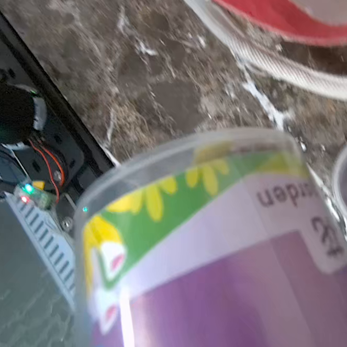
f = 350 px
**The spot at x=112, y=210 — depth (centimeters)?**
About 7.5 centimeters.

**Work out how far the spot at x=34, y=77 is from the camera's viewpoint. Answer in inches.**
19.4 inches from the camera.

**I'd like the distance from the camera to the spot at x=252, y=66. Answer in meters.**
It's about 0.341 meters away.

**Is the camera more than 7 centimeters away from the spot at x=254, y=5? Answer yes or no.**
Yes

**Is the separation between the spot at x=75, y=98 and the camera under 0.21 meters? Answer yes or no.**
No

